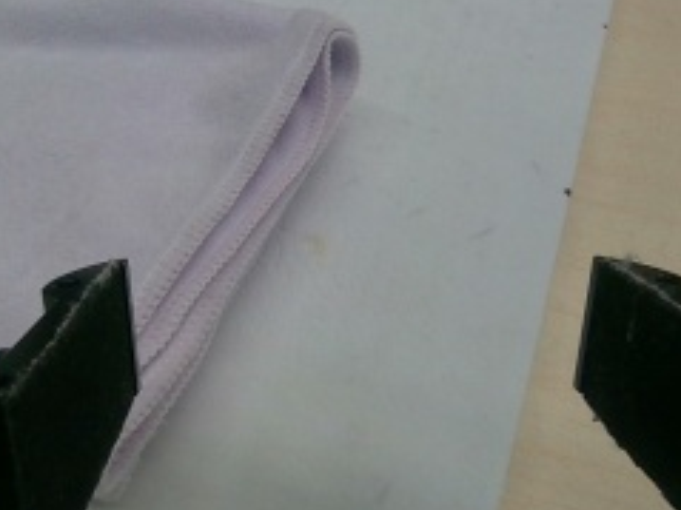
Can you tell how far pixel (189,75) is from the camera?
1. 12 cm
2. 23 cm
=> 2
What is the distance between the camera and pixel (633,47)?
1. 126 cm
2. 246 cm
3. 33 cm
4. 64 cm
=> 3
Along the viewing direction, how far away is pixel (175,47)?
1. 24 cm
2. 16 cm
3. 35 cm
4. 51 cm
=> 1
Measure pixel (329,217) to pixel (349,400), straight line.
1. 4 cm
2. 19 cm
3. 11 cm
4. 7 cm
=> 4
Determine the additional camera distance of pixel (517,58) over pixel (152,160).
1. 8 cm
2. 5 cm
=> 1
Distance from pixel (175,47) to pixel (517,58)?
1. 15 cm
2. 10 cm
3. 4 cm
4. 6 cm
=> 1
